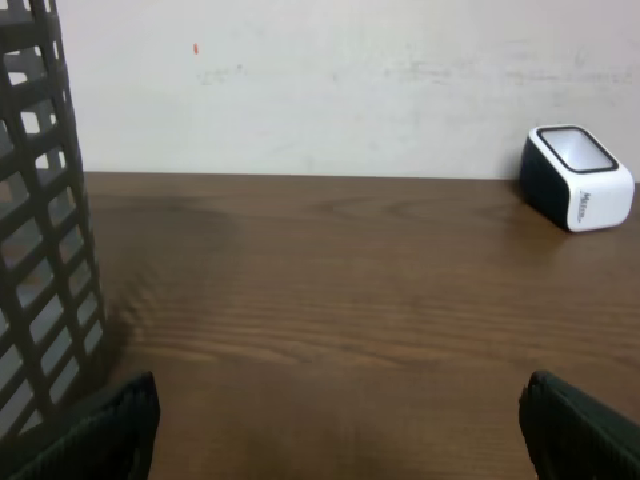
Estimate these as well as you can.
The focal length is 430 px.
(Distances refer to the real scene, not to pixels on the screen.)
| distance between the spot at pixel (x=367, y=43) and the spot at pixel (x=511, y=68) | 0.18 meters |
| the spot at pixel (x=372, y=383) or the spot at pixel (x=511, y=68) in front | the spot at pixel (x=372, y=383) |
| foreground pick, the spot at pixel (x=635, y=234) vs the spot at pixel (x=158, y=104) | the spot at pixel (x=635, y=234) |
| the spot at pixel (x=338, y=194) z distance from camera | 0.58 meters |
